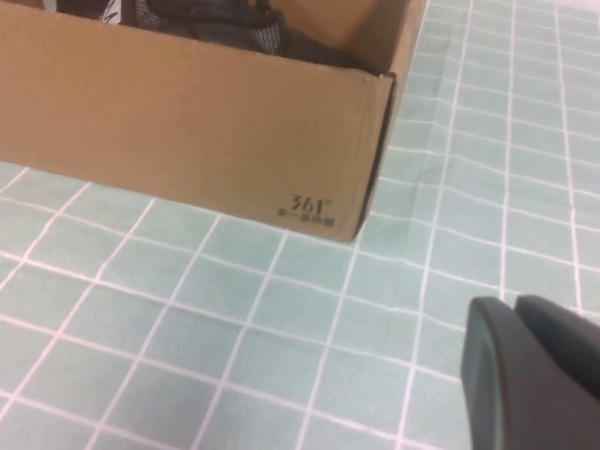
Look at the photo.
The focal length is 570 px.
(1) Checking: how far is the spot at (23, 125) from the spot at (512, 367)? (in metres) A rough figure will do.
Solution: About 0.34 metres
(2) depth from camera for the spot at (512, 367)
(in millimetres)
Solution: About 87 millimetres
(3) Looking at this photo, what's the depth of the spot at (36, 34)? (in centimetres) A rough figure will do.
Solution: About 30 centimetres
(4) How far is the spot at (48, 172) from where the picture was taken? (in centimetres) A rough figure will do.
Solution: About 40 centimetres
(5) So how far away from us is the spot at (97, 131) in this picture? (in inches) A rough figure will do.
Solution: About 13 inches
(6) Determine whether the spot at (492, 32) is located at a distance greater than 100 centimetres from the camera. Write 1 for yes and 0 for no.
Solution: 0
